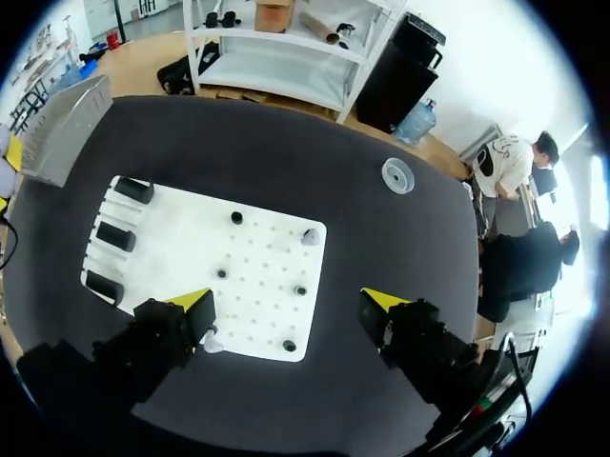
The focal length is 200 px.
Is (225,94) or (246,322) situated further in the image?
(225,94)

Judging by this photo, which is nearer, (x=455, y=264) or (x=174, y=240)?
(x=174, y=240)

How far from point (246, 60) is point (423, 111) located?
144.8 cm

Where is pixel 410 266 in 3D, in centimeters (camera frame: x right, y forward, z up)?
(16.5, 24.6, -6.2)

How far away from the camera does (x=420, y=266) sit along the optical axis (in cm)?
25.0

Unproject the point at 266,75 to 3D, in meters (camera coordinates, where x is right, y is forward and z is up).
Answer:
(-0.195, 1.177, 1.069)

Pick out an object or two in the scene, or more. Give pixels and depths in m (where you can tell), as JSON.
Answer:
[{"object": "small white earbud", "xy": [211, 341], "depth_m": 0.142}, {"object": "grey open metal box", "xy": [57, 132]}, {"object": "small clear round disc", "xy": [398, 174]}]

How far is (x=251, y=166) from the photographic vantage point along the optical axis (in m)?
0.24

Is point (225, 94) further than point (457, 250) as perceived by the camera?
Yes

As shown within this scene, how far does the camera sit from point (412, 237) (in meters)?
0.26

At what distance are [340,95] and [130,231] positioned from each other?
1.52 meters

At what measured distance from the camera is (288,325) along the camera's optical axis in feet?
0.62

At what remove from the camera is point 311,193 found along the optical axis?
24.9 centimetres

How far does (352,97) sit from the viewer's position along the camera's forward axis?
3.604 ft

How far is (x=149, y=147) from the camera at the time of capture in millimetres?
226

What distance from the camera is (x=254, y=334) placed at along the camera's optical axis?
17.9 centimetres

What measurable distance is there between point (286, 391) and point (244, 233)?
18.9cm

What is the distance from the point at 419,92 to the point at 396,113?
0.916ft
